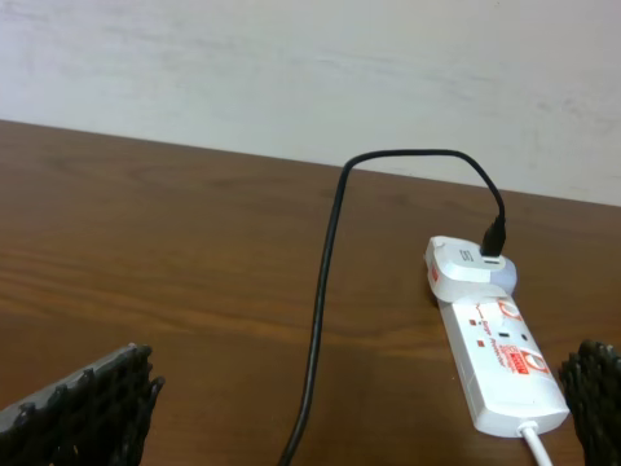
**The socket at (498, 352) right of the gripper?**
yes

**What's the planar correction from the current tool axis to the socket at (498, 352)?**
It's 0.108 meters right and 0.140 meters down in the gripper's frame.

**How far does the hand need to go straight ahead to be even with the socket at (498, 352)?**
Around 0.174 meters to go.

